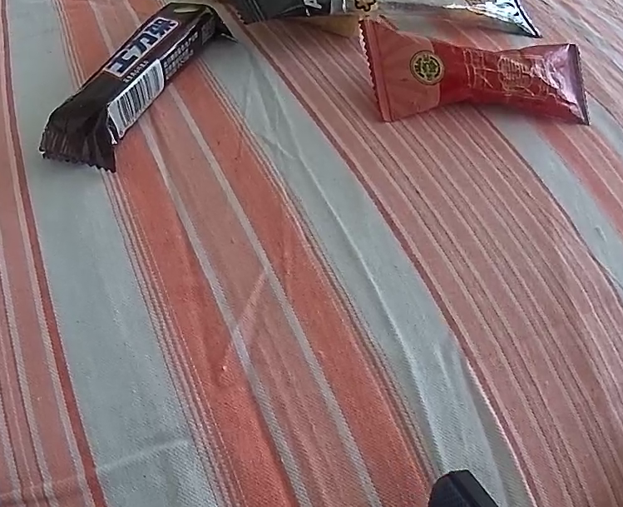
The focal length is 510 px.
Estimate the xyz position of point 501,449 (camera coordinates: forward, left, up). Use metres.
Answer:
(0.133, -0.057, -0.053)

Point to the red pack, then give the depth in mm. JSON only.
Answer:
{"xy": [473, 75], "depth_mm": 205}

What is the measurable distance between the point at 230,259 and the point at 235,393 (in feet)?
0.138

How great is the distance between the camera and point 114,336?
12.9 centimetres

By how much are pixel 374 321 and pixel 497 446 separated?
0.052 metres

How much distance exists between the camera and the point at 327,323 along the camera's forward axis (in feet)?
0.475

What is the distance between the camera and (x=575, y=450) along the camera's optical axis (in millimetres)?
137

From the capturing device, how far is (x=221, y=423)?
12.1 cm

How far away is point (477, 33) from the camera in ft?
0.923

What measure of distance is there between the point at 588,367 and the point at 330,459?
99 mm

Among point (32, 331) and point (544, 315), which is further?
point (544, 315)

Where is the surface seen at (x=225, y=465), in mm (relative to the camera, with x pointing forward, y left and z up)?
(115, 20, -51)

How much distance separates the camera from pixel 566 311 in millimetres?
167

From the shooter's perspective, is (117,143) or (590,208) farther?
(590,208)

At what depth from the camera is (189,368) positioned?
0.420 ft

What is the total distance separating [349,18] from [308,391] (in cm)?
17.9

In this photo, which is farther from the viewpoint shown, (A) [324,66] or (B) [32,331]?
(A) [324,66]

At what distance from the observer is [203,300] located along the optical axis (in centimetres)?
14.1

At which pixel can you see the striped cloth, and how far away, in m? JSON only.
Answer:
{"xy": [204, 295], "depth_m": 0.142}

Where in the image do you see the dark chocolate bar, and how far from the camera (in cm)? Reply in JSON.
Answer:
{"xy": [125, 83], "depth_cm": 16.3}
